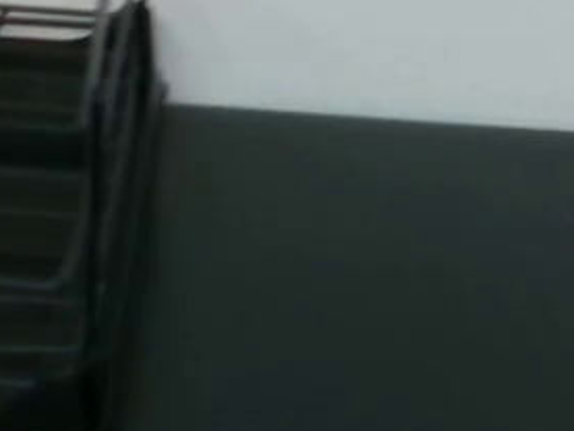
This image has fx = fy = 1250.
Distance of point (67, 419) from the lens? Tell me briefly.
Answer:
Along the camera's viewing axis, point (67, 419) is 389 millimetres out.
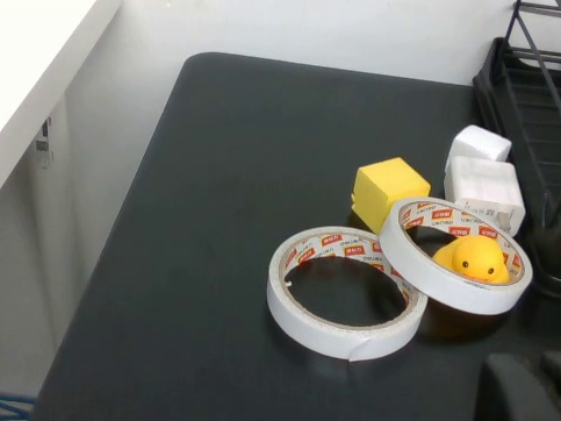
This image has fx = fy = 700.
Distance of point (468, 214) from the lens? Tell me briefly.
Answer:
Along the camera's viewing axis, point (468, 214) is 490 millimetres out.
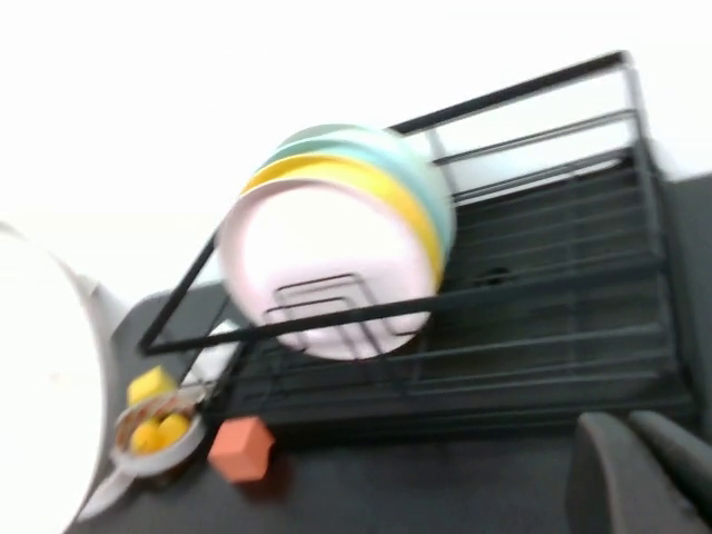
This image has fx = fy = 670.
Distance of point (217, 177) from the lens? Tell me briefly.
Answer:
Along the camera's viewing axis, point (217, 177) is 838 millimetres out.
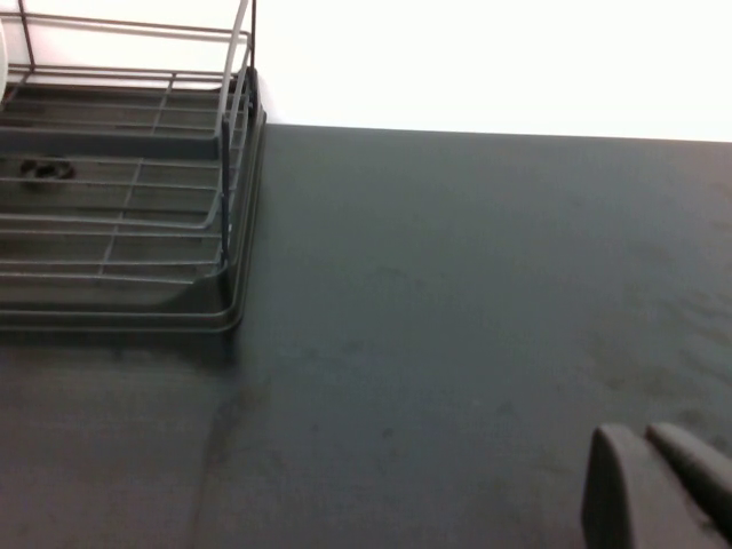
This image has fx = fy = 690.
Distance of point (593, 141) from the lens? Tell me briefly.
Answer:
Along the camera's viewing axis, point (593, 141) is 600 millimetres out.
